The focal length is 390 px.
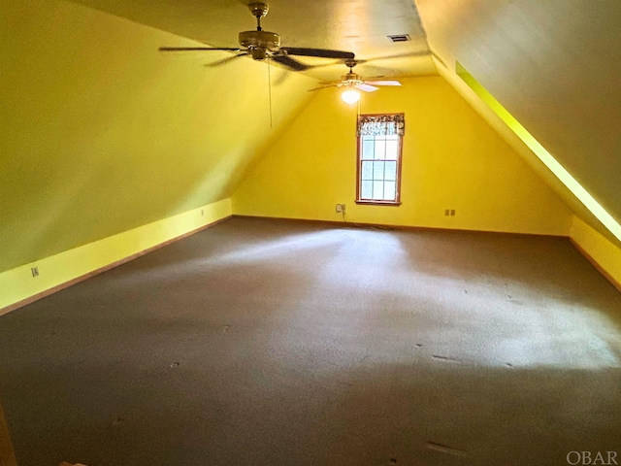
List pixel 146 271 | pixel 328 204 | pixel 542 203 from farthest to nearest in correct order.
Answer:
pixel 328 204 > pixel 542 203 > pixel 146 271

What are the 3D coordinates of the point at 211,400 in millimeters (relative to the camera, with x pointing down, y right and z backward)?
(1112, -660, -2598)

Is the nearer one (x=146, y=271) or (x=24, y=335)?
(x=24, y=335)

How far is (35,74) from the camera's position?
7.84 feet

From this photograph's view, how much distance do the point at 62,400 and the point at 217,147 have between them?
3.58 metres

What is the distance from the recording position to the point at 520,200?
6.07 m

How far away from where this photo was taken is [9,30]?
205 cm

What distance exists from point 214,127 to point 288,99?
1.53 meters

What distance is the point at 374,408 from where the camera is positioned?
8.21ft

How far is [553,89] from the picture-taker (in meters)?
1.75

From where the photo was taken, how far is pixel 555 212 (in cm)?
595

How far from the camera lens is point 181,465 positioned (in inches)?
82.9

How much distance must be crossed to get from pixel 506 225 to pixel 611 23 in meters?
5.87

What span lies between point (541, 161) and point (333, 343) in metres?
2.94

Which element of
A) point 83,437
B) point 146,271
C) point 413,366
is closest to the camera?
point 83,437

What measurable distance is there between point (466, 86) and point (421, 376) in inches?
128

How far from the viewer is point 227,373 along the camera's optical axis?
2.88m

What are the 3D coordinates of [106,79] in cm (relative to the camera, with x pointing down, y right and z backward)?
(-112, -149, -285)

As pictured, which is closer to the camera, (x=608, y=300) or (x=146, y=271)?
(x=608, y=300)

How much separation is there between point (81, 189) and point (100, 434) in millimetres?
2341

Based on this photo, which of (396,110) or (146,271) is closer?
(146,271)

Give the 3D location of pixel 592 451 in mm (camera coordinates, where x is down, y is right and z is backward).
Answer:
(1201, 1547, -2146)

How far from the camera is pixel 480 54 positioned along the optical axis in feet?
7.73
